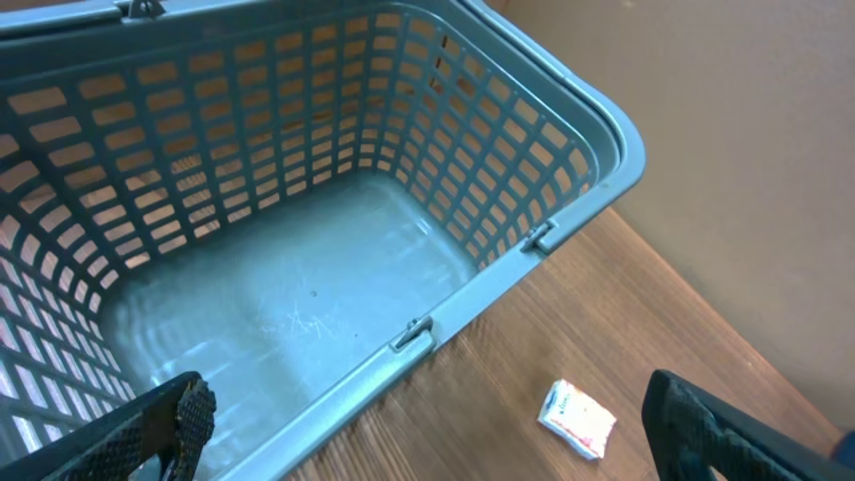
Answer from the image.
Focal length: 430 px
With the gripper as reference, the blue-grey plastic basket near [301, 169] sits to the left.
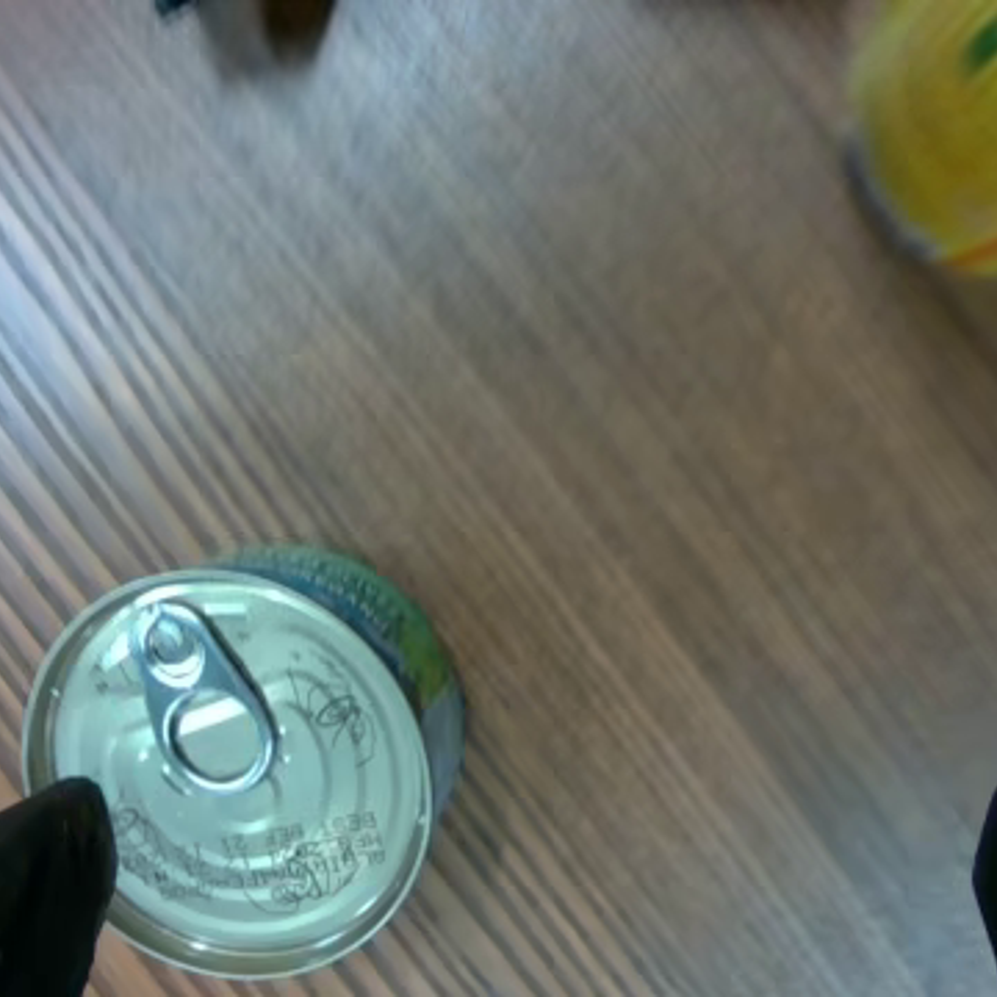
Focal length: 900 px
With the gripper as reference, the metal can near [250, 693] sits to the left.
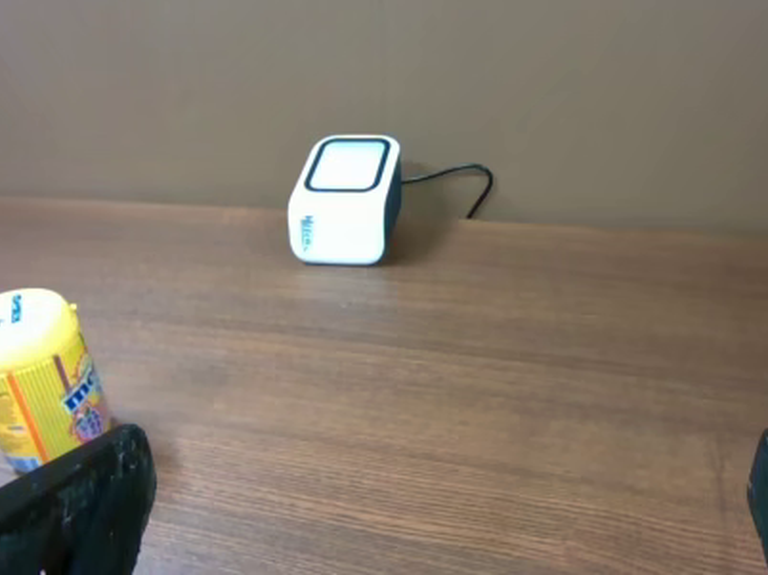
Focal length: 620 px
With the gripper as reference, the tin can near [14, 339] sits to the left.
